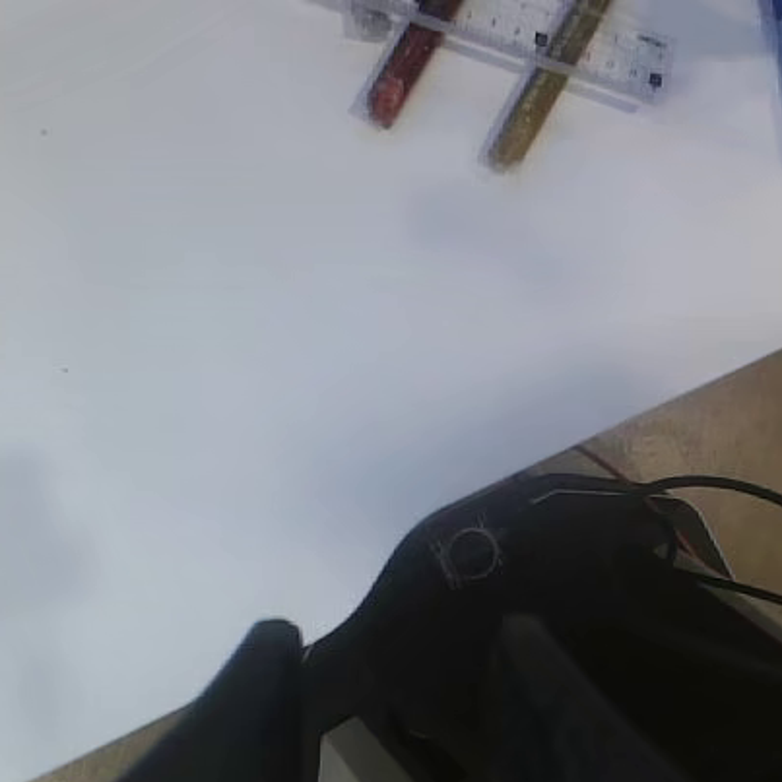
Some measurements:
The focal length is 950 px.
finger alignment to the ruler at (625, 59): right 95mm, up 75mm
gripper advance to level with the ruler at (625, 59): 319mm
